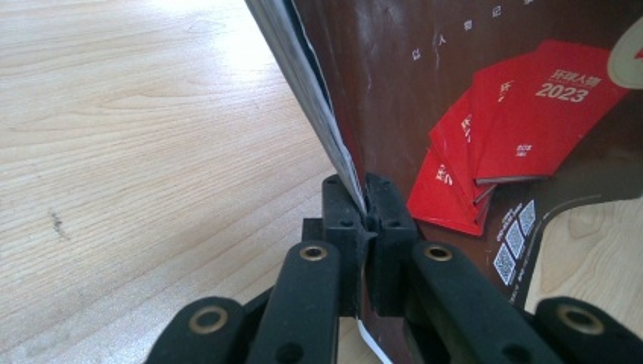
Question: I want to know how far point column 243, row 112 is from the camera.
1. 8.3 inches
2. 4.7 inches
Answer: 1.

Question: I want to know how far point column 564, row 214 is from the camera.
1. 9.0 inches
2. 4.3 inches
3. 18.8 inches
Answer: 1.

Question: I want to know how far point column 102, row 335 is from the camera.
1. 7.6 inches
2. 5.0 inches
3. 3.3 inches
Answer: 2.

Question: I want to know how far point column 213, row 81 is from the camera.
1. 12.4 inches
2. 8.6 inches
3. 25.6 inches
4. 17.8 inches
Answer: 2.

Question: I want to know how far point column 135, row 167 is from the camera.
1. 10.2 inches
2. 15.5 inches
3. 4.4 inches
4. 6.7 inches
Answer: 4.

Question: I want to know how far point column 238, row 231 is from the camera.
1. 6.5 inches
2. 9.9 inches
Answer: 1.

